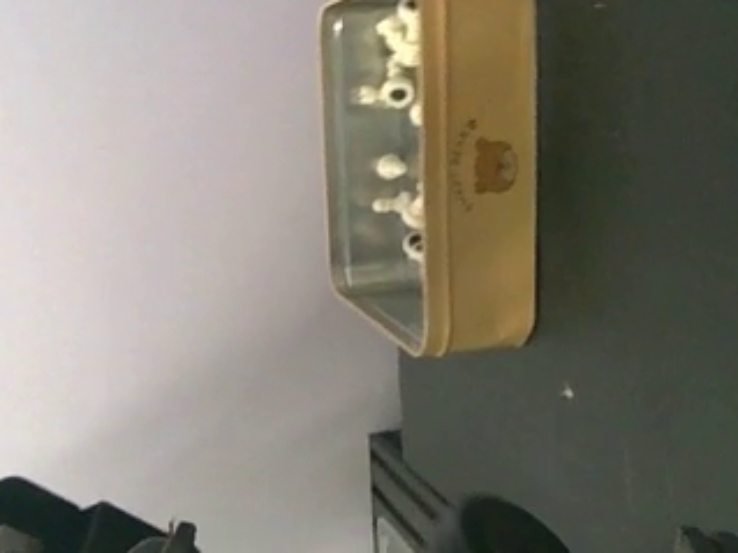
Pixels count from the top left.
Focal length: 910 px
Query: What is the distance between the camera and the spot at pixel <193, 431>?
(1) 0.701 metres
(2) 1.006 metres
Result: (1) 0.701 metres
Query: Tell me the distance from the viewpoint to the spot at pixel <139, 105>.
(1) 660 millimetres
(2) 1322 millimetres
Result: (1) 660 millimetres
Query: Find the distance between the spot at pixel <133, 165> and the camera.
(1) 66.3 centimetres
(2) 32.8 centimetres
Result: (1) 66.3 centimetres
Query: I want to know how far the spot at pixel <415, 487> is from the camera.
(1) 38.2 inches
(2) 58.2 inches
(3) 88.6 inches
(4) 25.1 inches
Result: (4) 25.1 inches
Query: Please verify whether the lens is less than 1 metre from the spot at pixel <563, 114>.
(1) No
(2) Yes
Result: (2) Yes
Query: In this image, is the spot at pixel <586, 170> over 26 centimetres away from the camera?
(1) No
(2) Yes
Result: (2) Yes
